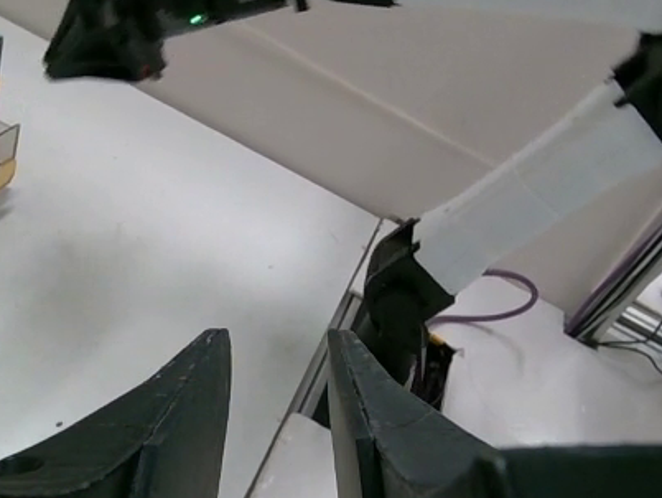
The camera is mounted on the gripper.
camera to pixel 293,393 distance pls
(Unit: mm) 572 mm, roughly.
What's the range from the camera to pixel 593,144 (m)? About 0.456 m from the camera.
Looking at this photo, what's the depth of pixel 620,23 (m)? I'd say 0.418 m.
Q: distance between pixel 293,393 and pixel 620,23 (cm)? Straight line: 37.9 cm.
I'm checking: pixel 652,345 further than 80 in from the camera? No.
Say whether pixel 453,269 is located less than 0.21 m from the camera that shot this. No.
